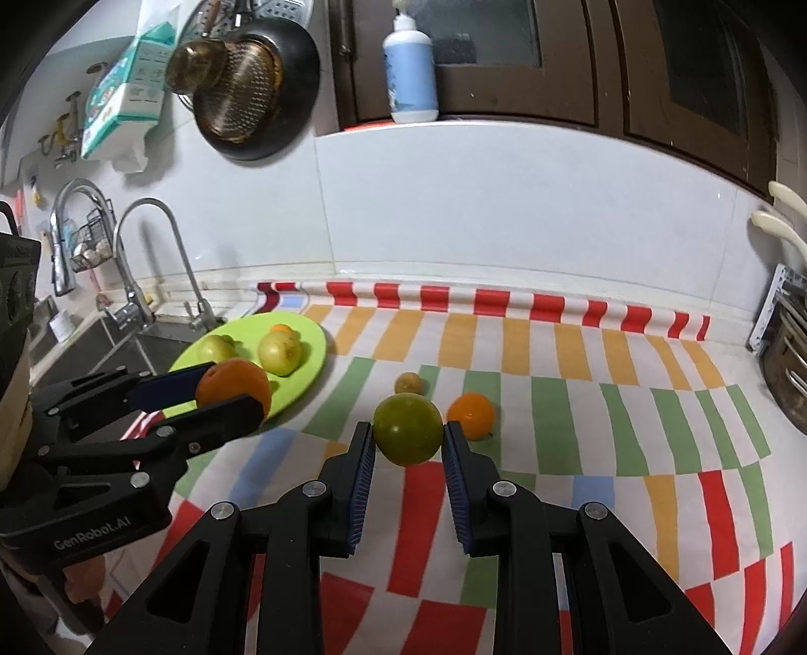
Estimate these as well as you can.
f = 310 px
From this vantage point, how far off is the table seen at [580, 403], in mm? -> around 266 millimetres
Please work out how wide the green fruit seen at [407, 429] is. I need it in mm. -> around 27 millimetres
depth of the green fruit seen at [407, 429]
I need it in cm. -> around 10.9 centimetres
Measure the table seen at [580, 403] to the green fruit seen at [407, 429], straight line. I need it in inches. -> around 9.1 inches
